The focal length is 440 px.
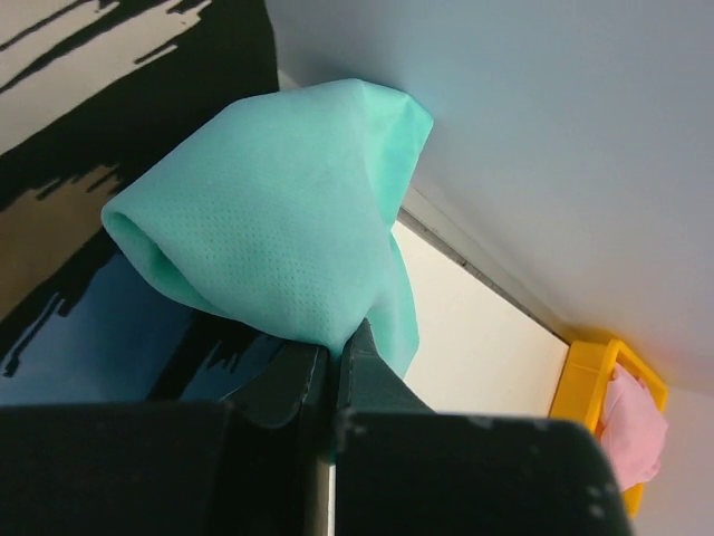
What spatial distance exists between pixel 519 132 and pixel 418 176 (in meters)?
0.12

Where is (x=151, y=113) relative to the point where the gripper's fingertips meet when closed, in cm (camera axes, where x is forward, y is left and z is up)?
(0.3, 6.6, 7.3)

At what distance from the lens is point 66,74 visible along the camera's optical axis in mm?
136

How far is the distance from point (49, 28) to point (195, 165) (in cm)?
6.9

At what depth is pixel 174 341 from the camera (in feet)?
0.57

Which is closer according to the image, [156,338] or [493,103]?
[156,338]

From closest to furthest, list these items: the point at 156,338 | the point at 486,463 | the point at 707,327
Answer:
the point at 486,463 < the point at 156,338 < the point at 707,327

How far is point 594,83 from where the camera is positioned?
17.3 centimetres

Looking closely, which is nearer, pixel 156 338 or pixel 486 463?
pixel 486 463

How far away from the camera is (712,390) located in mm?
702

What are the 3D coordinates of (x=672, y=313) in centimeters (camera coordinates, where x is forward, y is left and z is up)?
(39.8, -29.2, -3.7)

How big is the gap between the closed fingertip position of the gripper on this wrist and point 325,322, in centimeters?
3.5

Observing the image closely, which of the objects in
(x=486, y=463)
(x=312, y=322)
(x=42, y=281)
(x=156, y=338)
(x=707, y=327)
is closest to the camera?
(x=486, y=463)

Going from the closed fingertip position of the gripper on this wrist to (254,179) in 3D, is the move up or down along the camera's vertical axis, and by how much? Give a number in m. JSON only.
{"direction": "up", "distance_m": 0.043}

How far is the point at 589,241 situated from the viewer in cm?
31.9

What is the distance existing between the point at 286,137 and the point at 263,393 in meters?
0.08

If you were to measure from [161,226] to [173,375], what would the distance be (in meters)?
0.09

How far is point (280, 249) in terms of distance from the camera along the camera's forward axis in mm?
117

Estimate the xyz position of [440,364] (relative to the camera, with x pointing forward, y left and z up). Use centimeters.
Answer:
(41.6, -8.1, -8.7)

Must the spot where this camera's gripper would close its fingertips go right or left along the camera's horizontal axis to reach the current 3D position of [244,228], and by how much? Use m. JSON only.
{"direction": "left", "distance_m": 0.024}

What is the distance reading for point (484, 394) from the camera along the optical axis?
18.99 inches

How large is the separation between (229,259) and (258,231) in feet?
0.04

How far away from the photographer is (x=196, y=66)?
0.520 feet

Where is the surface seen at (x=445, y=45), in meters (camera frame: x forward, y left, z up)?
(0.188, -0.039, 0.098)

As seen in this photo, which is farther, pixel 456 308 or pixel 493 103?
pixel 456 308

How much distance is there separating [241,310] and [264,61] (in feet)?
0.37

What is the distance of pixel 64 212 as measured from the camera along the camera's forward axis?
14.1 cm
